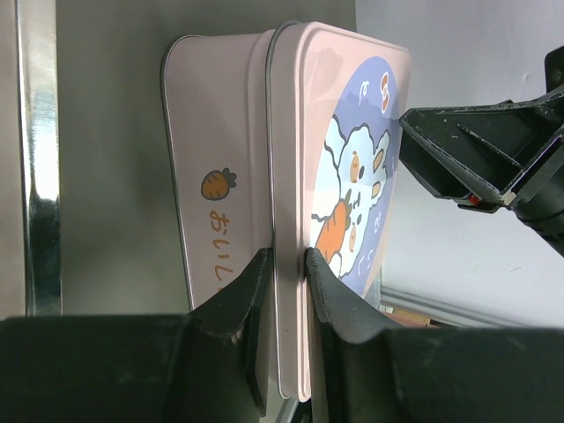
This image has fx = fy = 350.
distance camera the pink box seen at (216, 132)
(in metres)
Roughly 0.13 m
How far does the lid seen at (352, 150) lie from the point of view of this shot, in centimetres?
Roughly 17 cm
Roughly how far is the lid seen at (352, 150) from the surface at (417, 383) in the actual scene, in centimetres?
Roughly 15 cm
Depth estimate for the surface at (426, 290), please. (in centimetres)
Roughly 72 cm
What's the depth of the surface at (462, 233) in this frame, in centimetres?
Roughly 57 cm
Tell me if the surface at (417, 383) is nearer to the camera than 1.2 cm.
No
